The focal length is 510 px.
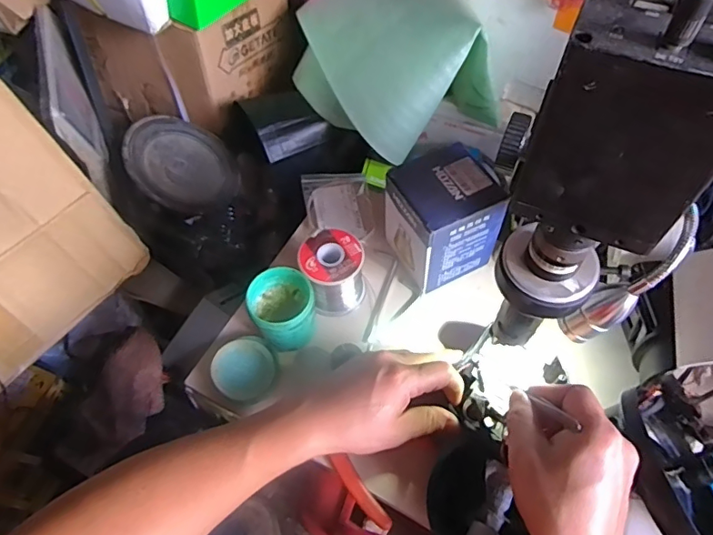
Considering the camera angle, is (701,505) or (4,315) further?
(4,315)

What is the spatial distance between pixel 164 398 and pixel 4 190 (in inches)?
13.95

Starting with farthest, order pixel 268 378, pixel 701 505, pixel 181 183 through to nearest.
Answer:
pixel 181 183 → pixel 268 378 → pixel 701 505

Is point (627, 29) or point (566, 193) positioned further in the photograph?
point (566, 193)

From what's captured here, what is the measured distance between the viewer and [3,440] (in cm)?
74.0

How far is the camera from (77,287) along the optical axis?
2.234 feet

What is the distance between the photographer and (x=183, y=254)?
0.867 m

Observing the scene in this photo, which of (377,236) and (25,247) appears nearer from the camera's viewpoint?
(377,236)

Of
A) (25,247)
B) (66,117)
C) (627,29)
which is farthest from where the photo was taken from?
(66,117)

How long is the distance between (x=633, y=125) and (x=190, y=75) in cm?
91.0

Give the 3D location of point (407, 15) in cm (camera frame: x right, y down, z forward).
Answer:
(8.0, -39.4, 79.7)

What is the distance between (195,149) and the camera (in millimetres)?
961

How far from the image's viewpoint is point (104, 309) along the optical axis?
0.900m

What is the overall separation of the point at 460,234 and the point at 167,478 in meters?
0.317

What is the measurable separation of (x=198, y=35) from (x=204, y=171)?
239 mm

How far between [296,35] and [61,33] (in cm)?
43.2

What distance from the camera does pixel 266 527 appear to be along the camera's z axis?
80.5 cm

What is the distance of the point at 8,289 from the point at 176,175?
0.380 meters

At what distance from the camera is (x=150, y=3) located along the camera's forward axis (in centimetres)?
81.0

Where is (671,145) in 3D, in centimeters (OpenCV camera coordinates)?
(11.1, -4.3, 18.0)

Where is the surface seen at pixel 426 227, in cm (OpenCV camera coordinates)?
(6.2, -3.5, 44.6)

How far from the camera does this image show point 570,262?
0.889ft

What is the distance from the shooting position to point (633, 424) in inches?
14.27
